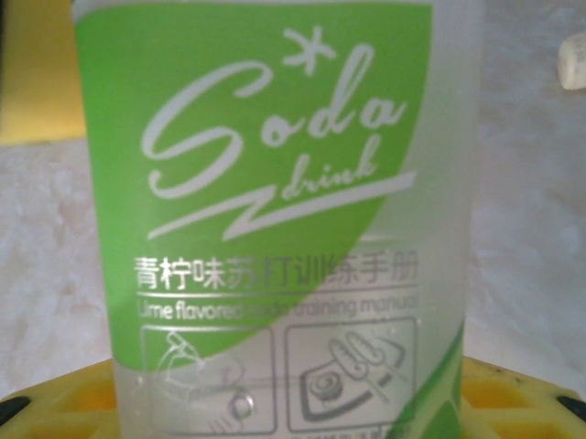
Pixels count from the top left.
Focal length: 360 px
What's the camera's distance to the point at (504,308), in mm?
The depth is 197 mm.
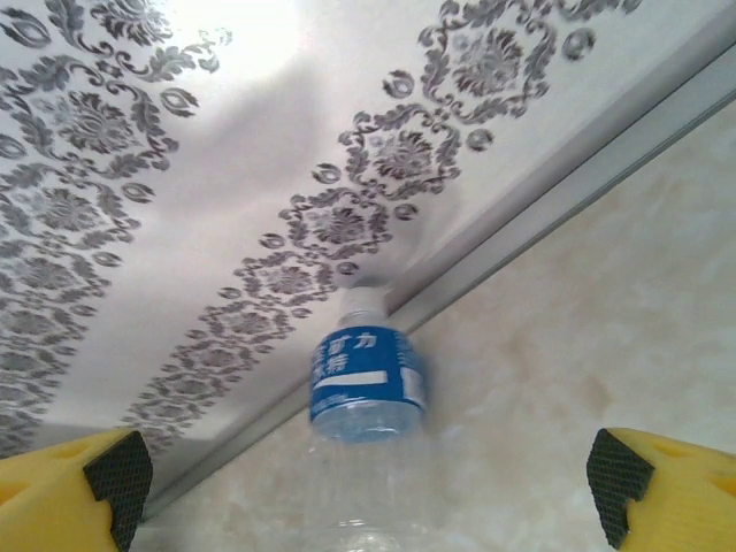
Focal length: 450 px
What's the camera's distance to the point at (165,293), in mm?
The depth is 298 mm.
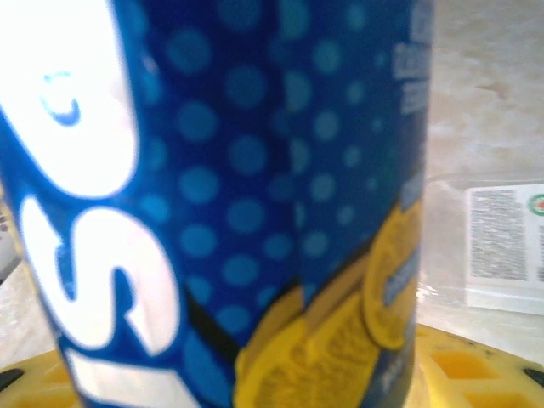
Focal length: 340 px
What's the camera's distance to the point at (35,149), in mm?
The depth is 47 mm.
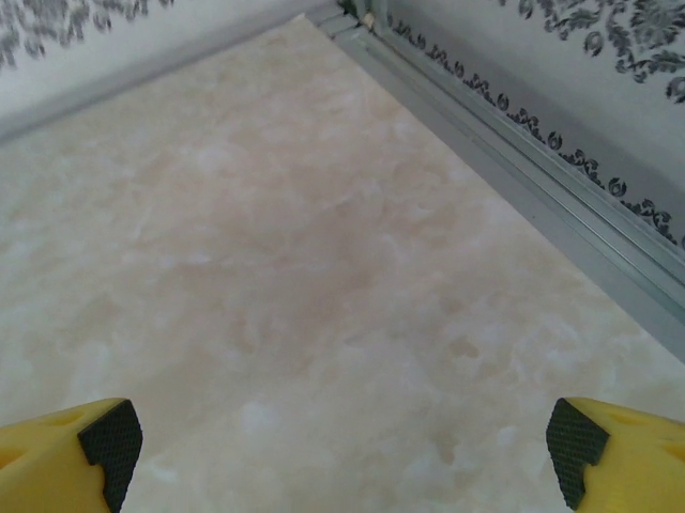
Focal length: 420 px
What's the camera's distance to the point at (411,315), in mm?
The depth is 225 mm.
